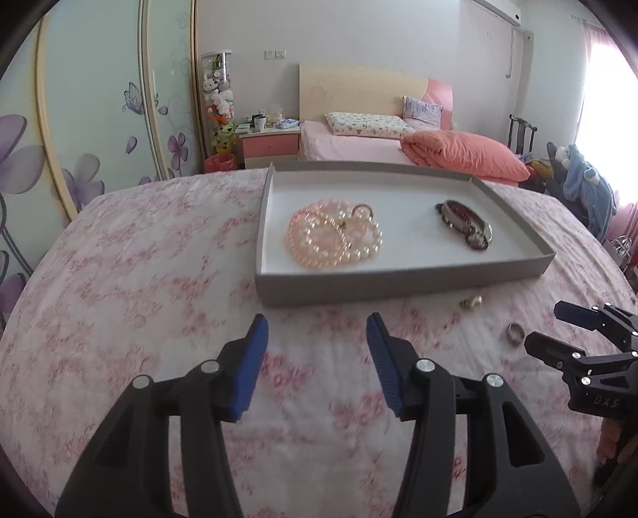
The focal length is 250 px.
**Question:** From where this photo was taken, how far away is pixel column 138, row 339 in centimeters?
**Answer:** 14.7

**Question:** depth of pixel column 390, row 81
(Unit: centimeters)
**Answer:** 169.4

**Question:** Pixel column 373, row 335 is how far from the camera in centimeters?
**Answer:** 10.6

